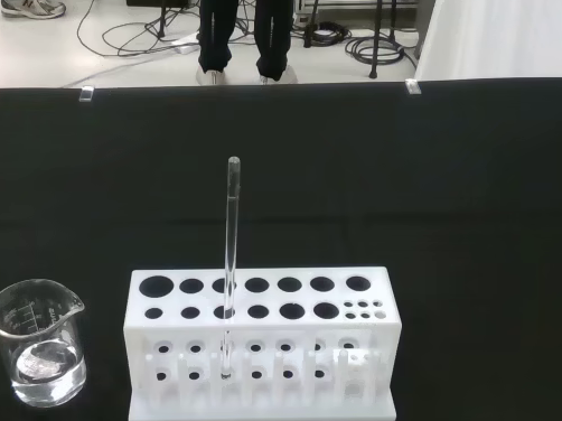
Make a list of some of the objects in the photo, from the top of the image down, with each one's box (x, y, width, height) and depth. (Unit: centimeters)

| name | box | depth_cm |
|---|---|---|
| black cable | [291, 21, 59, 26] | 286.8 |
| black cable | [345, 32, 73, 35] | 278.2 |
| gray sneaker | [260, 65, 38, 20] | 249.7 |
| gray sneaker | [196, 65, 31, 21] | 254.2 |

